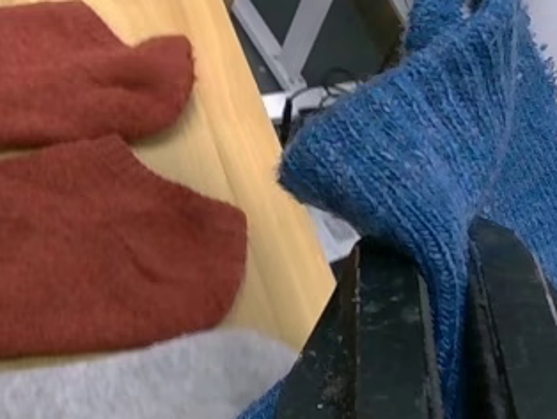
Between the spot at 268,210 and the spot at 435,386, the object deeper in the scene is the spot at 268,210.
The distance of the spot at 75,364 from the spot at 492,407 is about 7.9 inches.
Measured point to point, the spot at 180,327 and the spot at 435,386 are 8.2 inches apart.
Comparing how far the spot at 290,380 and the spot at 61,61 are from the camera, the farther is the spot at 61,61.
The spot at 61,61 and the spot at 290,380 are 11.2 inches apart.
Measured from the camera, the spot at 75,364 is 9.5 inches away.
